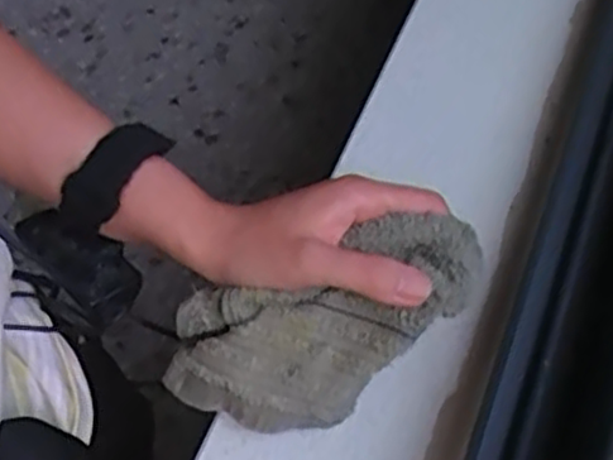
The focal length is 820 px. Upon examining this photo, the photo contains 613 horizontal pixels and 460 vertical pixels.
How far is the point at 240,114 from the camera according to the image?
1.62 m

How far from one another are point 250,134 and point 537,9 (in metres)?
0.91

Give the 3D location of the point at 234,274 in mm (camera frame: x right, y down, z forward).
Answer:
(-34, 21, 385)

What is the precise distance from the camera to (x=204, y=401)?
0.39 meters

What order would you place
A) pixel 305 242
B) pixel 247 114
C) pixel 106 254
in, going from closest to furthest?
pixel 305 242
pixel 106 254
pixel 247 114

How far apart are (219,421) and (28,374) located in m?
0.09

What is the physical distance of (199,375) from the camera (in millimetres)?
388

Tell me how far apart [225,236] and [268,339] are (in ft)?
0.17

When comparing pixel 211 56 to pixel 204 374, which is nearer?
pixel 204 374

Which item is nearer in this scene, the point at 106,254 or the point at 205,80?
the point at 106,254

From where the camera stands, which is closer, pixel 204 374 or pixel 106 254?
pixel 204 374

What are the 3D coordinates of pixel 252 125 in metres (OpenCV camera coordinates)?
(-0.107, -0.205, 1.613)

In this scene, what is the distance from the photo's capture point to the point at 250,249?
0.38 metres

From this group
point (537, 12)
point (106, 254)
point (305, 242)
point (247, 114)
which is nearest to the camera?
point (305, 242)

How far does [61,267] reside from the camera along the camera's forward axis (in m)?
0.43

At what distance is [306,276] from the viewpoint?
37.3cm

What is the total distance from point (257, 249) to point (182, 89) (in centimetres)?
134.7

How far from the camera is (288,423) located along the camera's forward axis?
0.39 m

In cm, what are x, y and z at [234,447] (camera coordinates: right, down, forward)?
(-3.5, 10.4, 39.4)

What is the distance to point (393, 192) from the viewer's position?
396 mm

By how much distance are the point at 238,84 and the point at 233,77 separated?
0.02 m

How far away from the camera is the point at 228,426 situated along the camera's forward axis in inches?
15.51

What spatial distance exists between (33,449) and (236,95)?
1.34 m
